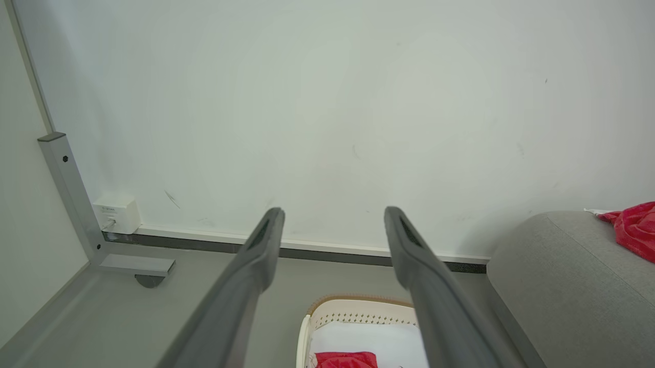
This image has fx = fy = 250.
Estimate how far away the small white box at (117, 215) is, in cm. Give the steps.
True size ≈ 10.5 cm
Edges: (117, 194), (117, 232)
Size in pixels = 232 - 194 = 38 px
Depth = focal length · true size / size in pixels = 250 · 10.5 / 38 = 69.1 cm
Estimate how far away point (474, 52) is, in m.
0.522
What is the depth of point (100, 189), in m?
0.655
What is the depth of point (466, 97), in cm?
56.7
